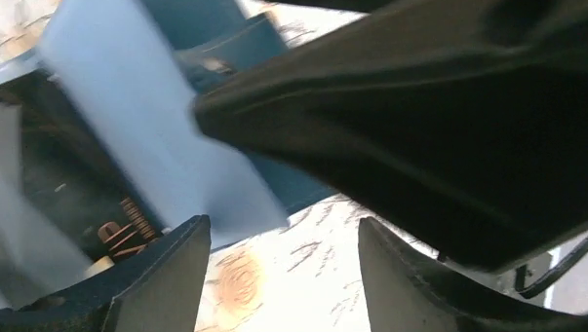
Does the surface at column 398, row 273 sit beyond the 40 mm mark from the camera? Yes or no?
yes
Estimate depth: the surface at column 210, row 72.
About 123 mm.
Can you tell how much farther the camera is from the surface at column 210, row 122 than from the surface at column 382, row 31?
The surface at column 210, row 122 sits 29 mm further back.
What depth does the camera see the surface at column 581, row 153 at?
It's about 63 mm away.
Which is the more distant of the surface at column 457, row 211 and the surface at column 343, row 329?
The surface at column 343, row 329.
